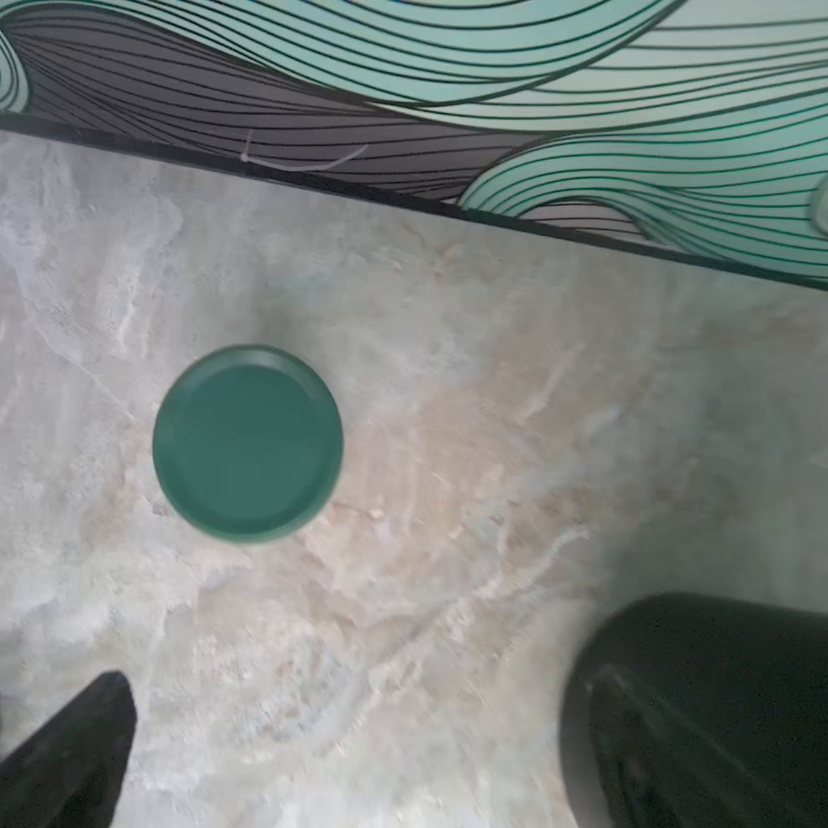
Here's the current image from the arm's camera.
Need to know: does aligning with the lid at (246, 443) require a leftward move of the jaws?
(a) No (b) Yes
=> (b) Yes
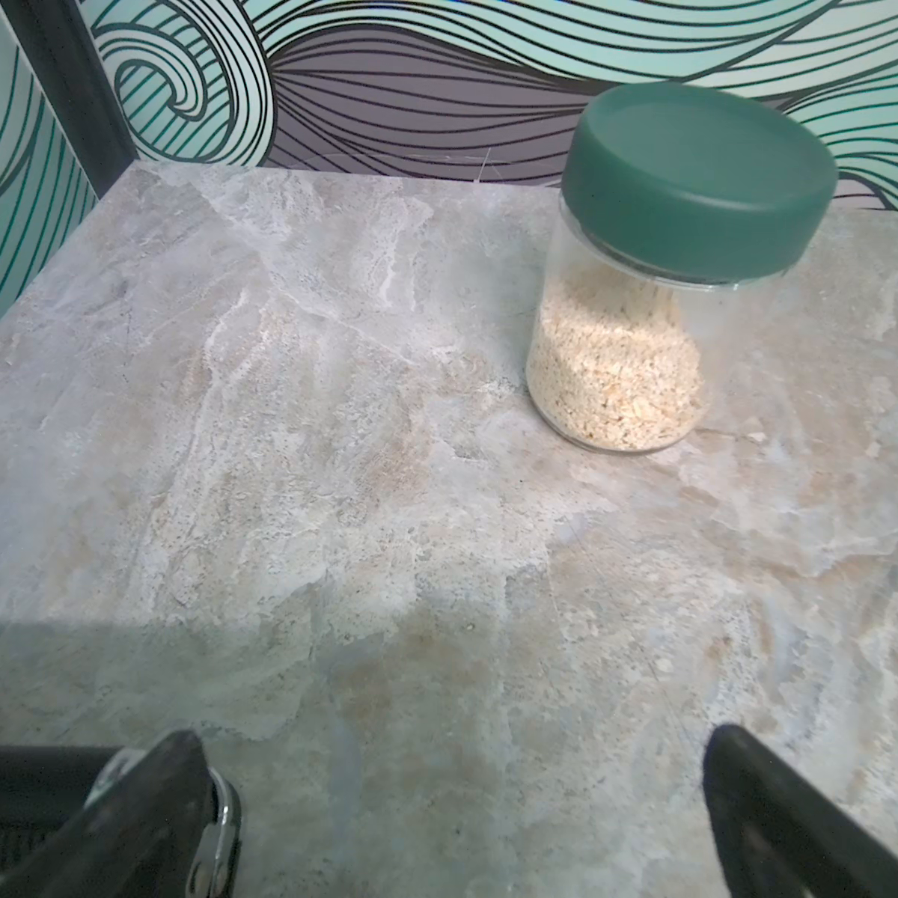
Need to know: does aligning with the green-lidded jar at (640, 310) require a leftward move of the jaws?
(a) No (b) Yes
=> (a) No
